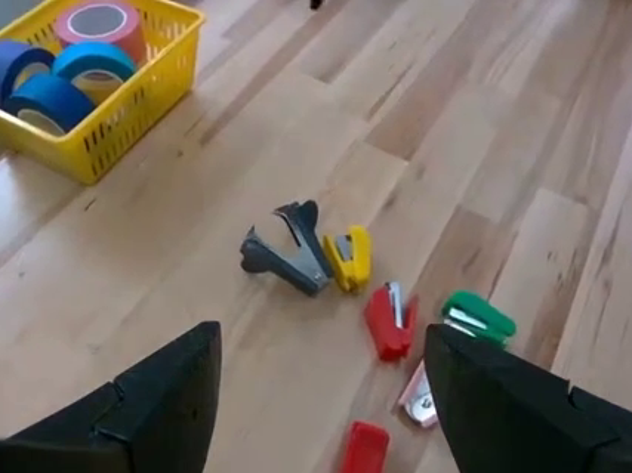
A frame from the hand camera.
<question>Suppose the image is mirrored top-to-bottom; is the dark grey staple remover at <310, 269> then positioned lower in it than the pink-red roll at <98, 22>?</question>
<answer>no</answer>
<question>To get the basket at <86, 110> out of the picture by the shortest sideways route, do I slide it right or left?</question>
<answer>left</answer>
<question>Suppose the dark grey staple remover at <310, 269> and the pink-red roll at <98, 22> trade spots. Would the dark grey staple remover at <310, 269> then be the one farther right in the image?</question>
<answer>no</answer>
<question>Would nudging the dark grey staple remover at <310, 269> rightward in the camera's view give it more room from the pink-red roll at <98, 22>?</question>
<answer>yes</answer>
